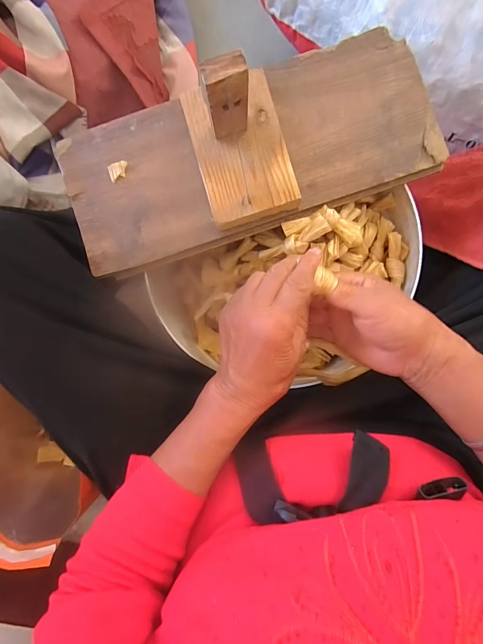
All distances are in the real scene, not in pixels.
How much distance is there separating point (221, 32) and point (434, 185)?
21.39 inches

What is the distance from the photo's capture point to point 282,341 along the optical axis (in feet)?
0.91

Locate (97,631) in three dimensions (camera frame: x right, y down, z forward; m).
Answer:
(-0.092, 0.198, 0.227)

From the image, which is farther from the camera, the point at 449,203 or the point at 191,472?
the point at 449,203

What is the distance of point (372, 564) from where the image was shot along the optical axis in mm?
210

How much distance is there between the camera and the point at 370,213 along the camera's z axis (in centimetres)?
41.1

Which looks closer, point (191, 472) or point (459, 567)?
point (459, 567)

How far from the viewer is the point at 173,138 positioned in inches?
14.92

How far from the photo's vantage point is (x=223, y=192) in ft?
1.17

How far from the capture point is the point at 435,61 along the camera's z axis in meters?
0.47

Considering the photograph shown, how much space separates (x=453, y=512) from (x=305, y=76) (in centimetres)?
40.9

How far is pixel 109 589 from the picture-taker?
0.831 ft

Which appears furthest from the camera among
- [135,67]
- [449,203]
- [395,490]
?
[135,67]

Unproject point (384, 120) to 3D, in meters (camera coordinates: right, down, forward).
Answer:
(0.148, -0.209, 0.370)

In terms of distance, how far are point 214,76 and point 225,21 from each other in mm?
597

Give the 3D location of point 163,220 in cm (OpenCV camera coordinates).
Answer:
(-8.4, -10.9, 38.1)

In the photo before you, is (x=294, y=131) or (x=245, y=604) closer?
(x=245, y=604)

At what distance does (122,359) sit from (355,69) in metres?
0.38

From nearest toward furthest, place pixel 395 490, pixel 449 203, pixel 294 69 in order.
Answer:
pixel 395 490 < pixel 294 69 < pixel 449 203

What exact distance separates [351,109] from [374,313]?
0.759 ft

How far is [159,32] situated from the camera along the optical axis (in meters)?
0.69

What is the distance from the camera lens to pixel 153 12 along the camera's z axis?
66.2cm

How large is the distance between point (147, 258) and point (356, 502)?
0.973ft
